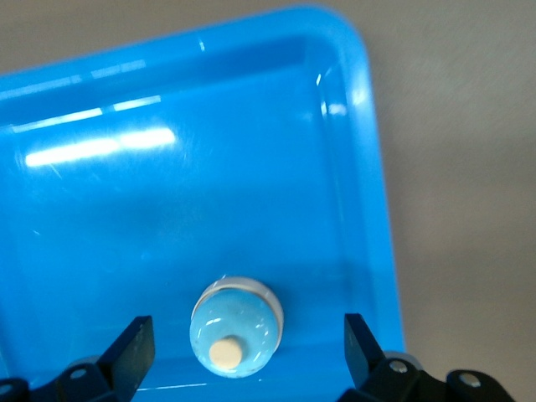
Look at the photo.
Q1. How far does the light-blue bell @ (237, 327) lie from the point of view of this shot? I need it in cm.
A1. 20.3 centimetres

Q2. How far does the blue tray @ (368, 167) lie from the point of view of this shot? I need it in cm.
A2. 18.3 centimetres

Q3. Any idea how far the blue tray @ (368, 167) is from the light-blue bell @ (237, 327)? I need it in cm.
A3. 12.6 centimetres

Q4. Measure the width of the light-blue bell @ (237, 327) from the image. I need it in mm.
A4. 63 millimetres

